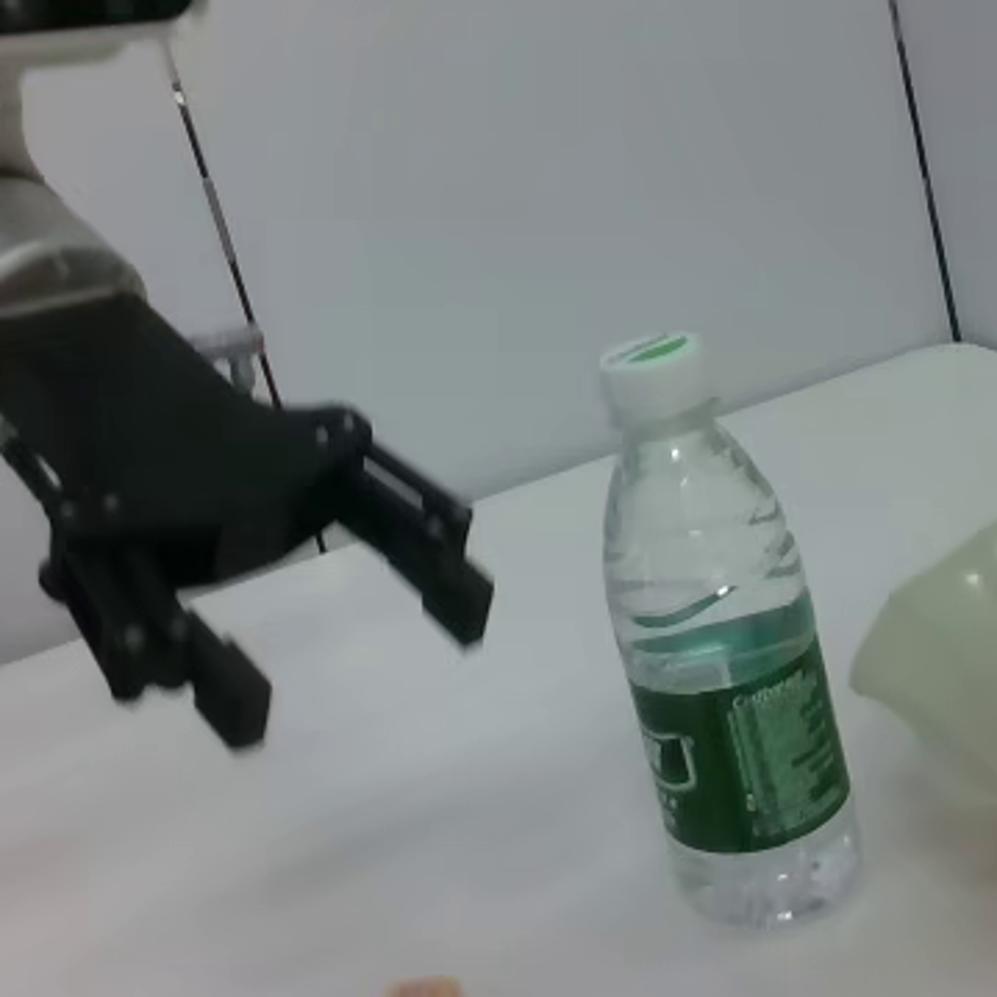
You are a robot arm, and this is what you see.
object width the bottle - 5.9 cm.
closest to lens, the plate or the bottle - The bottle.
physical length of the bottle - 18.1 cm.
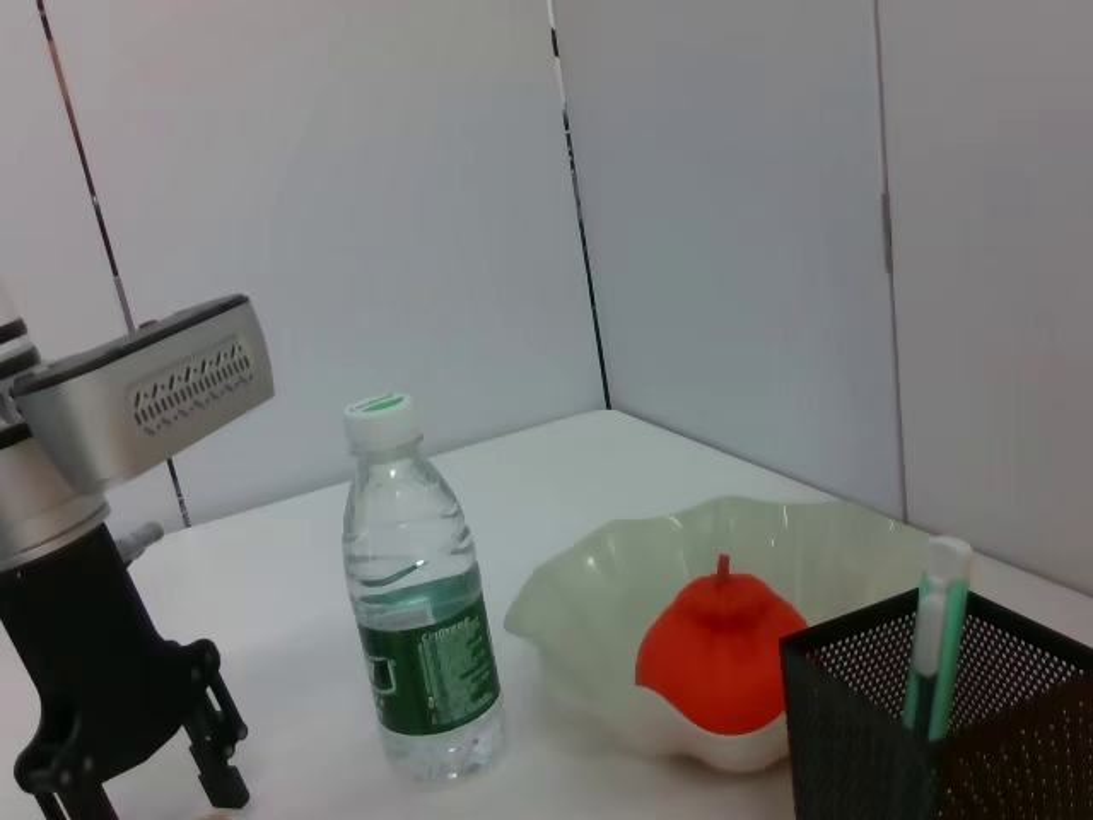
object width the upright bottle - 5.8 cm.
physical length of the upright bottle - 17.9 cm.
